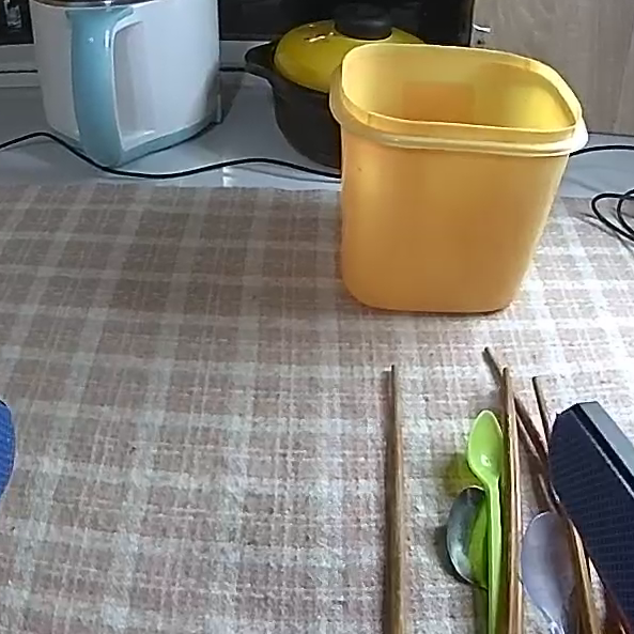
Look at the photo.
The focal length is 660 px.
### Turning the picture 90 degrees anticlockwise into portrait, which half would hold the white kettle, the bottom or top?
bottom

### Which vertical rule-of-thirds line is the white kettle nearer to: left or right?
left

